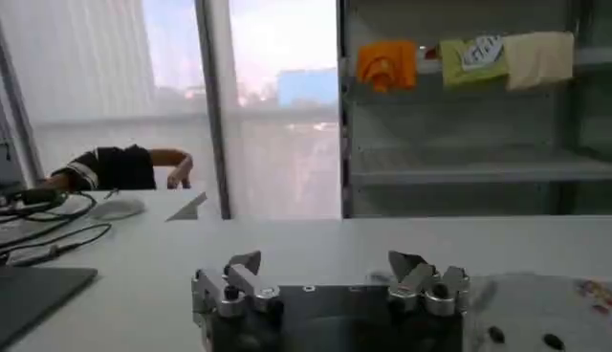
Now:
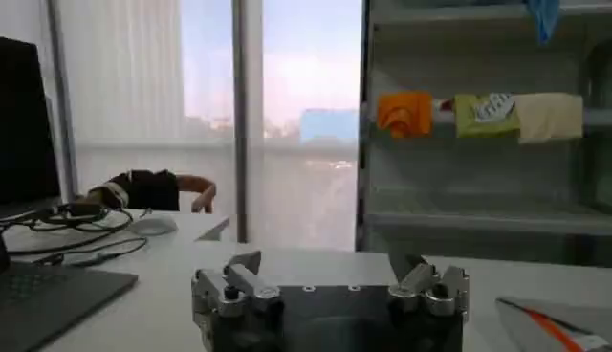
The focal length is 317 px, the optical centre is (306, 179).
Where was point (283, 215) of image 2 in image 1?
[266, 183]
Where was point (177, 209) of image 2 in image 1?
[152, 185]
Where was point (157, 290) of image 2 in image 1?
[120, 284]
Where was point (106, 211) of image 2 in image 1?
[64, 196]
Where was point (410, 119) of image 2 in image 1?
[393, 69]
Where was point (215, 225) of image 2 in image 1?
[189, 202]
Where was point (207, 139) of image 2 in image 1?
[178, 108]
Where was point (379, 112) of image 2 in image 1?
[359, 64]
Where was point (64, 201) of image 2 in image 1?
[29, 187]
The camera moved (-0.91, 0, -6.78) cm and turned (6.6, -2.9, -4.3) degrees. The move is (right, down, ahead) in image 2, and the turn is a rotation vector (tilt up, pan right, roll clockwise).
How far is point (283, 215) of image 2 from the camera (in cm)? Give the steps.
In image 1: (266, 183)
Lens distortion: small
With the camera's turn undone = (266, 183) rotated by (-6.6, 2.9, 4.3) degrees = (280, 217)
Parallax in x = 280 - 283 = -3 px, too small to triangulate
Depth: about 188.1 cm
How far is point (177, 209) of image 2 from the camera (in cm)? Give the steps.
In image 1: (152, 185)
Lens distortion: small
With the camera's turn undone = (152, 185) rotated by (-6.6, 2.9, 4.3) degrees = (169, 210)
Parallax in x = 169 - 177 = -8 px, too small to triangulate
Depth: about 176.9 cm
